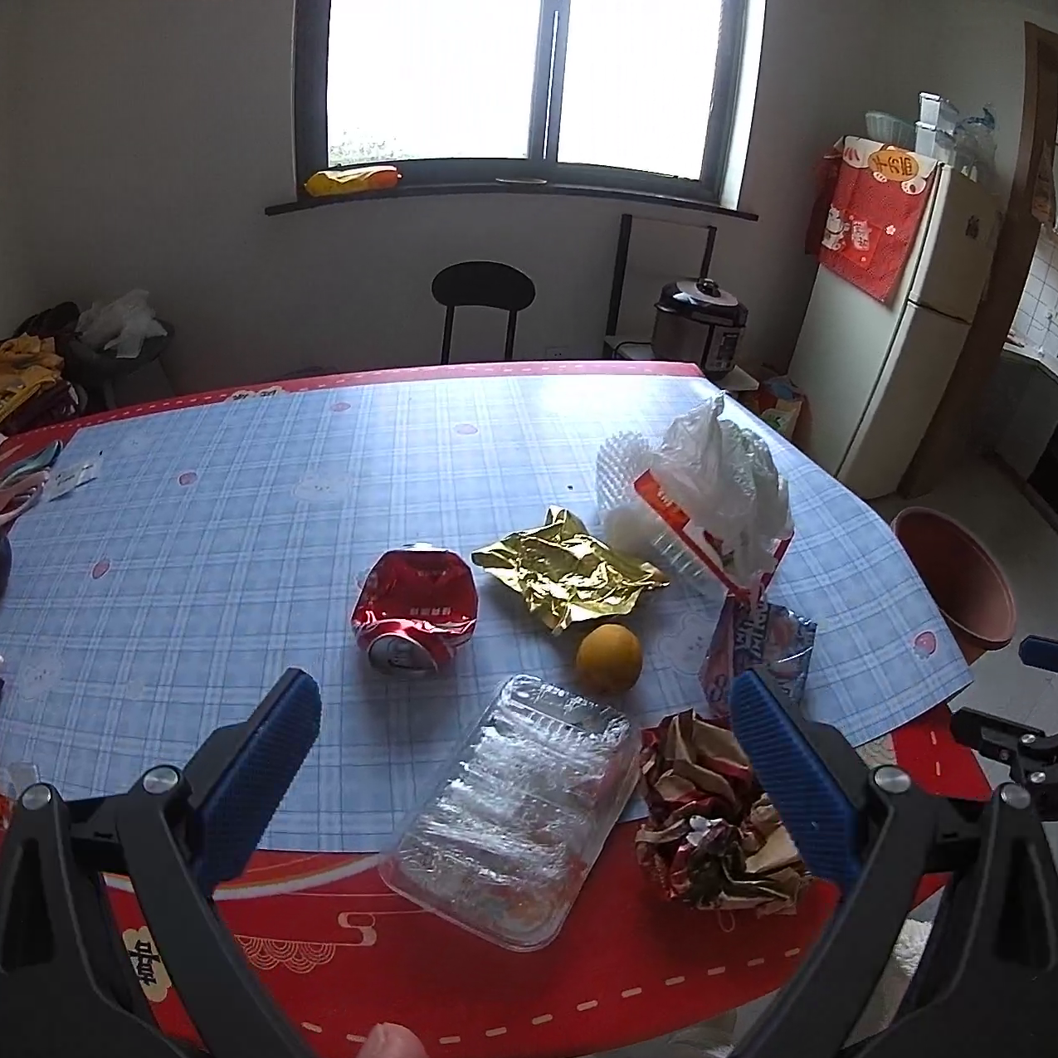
If the image were rotated 180 degrees, which side would the blue checked cloth seen at <224, 541> be on, right or left?
Right
Suppose a fan blew on the blue checked cloth seen at <224, 541> from the side that faces the centre of the picture. Which way would it get pushed, left or right?
Left
